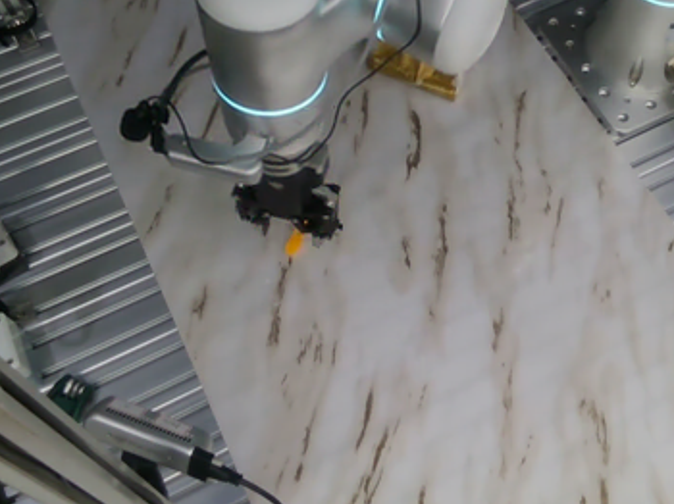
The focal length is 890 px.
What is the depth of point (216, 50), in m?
0.704
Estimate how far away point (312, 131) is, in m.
0.820
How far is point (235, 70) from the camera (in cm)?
71.3
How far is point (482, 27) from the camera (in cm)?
73.3
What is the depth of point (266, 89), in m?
0.731
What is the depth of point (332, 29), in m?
0.724
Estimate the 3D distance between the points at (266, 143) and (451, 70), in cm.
18.2
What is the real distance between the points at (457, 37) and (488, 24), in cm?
3.3
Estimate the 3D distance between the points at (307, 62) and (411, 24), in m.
0.091
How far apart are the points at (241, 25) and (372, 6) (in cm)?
12.2
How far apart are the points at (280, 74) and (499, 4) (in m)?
0.191
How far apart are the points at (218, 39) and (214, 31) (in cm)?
0.7
